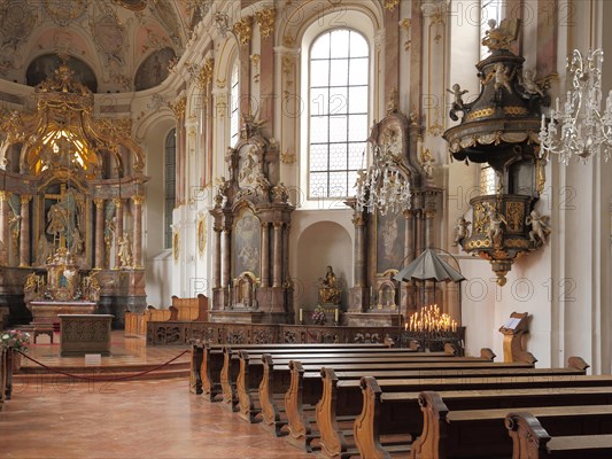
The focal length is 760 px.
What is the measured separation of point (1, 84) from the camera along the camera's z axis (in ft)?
88.5

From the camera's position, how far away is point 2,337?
12801mm

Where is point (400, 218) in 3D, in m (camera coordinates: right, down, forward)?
(2.14, -0.25, 17.18)

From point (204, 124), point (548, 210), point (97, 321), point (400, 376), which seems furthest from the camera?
point (204, 124)

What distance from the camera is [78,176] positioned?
28470 mm

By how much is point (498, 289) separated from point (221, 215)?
916 cm

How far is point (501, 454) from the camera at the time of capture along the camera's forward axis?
213 inches

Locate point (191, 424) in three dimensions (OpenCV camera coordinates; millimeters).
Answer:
(-1431, 2425, 9414)

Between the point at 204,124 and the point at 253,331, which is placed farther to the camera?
the point at 204,124

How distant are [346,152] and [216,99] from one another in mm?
5391

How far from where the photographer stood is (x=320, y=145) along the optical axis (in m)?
20.3

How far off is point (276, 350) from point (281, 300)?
25.6ft

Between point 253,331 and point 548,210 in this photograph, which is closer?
point 548,210

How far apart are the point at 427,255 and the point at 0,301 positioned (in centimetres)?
1706

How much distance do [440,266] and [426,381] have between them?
725 cm

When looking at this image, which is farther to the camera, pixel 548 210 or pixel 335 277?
pixel 335 277

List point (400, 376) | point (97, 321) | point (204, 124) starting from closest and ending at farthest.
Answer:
1. point (400, 376)
2. point (97, 321)
3. point (204, 124)

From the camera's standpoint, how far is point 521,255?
12.1 m

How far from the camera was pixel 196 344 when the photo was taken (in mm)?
12420

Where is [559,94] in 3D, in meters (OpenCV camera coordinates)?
(3.98, -2.12, 11.88)

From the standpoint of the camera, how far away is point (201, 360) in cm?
1244

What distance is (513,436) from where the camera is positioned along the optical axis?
4.53 metres

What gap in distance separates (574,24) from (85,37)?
21.7 meters
